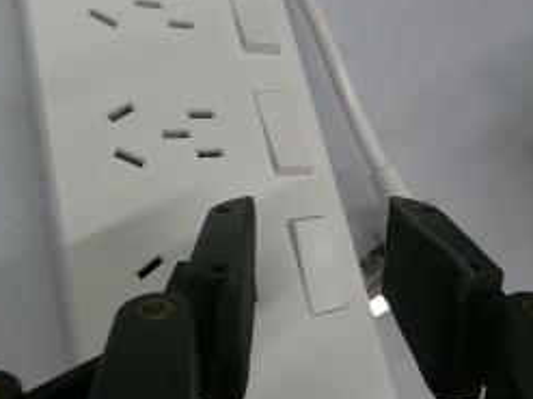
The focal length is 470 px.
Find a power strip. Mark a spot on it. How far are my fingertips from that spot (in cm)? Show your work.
Where the fingertips would meet: at (331, 241), depth: about 11.2 cm
Power strip: at (180, 124), depth: about 13.6 cm
Forward = object depth - fingertip depth = 13.6 - 11.2 = 2.4 cm
Right of the fingertips: about -4.2 cm
Down from the fingertips: about -3.4 cm
Straight-line distance = sqrt(forward^2 + right^2 + down^2) = sqrt(2.4^2 + (-4.2)^2 + (-3.4)^2) = 5.9 cm
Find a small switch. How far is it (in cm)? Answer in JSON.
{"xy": [255, 31], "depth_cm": 15.4}
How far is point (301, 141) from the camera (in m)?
0.151
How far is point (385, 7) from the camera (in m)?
0.236
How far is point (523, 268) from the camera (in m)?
0.230
